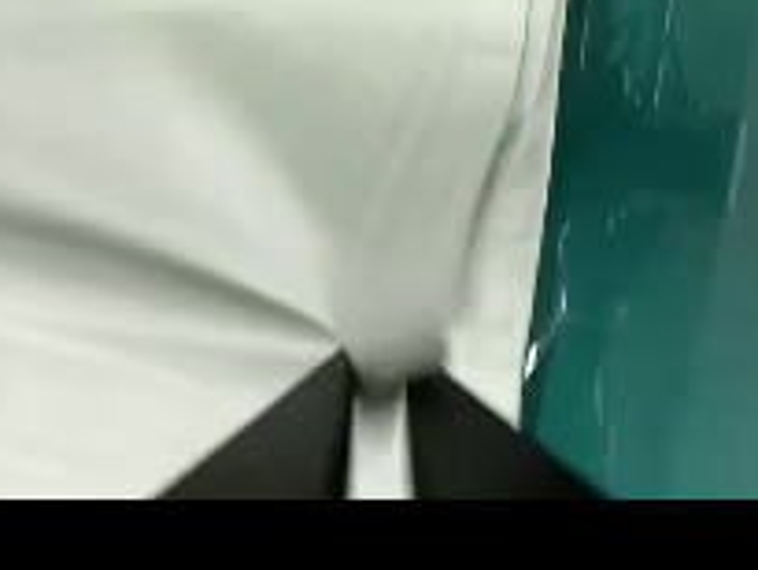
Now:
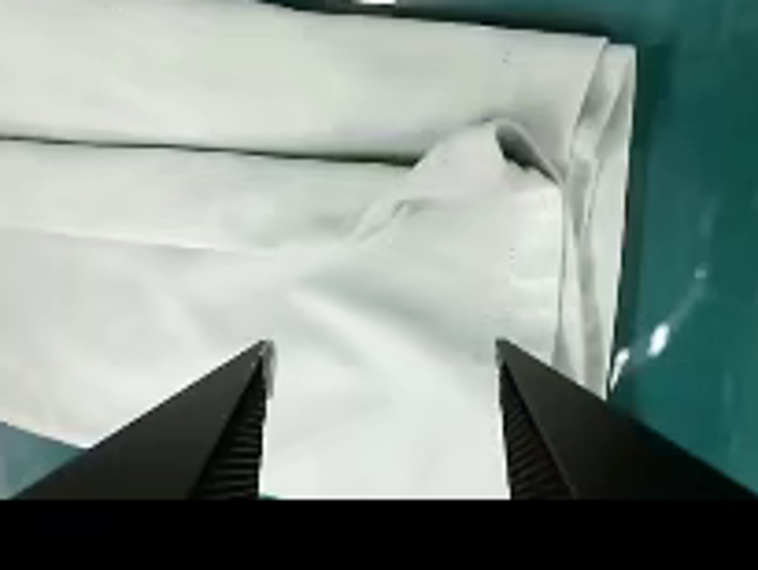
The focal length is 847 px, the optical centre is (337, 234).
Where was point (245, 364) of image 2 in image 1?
on the gripper
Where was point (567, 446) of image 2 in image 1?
on the gripper
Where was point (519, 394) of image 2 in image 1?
on the gripper
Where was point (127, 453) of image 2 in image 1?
on the gripper
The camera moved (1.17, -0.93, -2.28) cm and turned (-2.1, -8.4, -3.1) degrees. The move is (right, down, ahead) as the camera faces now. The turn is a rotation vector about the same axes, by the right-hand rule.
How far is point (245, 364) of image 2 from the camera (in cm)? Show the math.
In image 1: it moves with the camera, so can't triangulate
Depth ~ 15.3 cm
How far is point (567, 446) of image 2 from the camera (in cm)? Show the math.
In image 1: it moves with the camera, so can't triangulate
Depth ~ 12.0 cm
